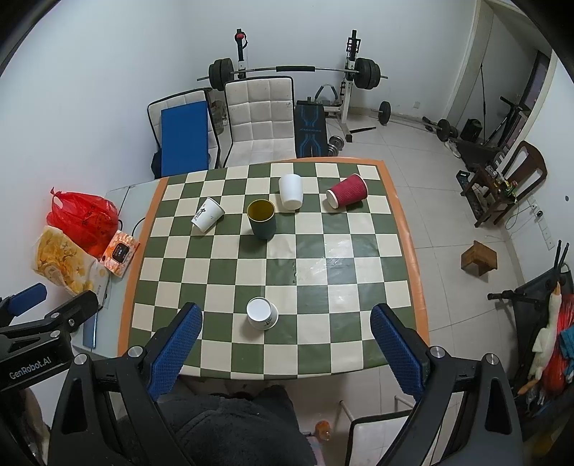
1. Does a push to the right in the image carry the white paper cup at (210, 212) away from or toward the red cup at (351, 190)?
toward
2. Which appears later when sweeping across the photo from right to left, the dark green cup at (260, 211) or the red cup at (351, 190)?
the dark green cup
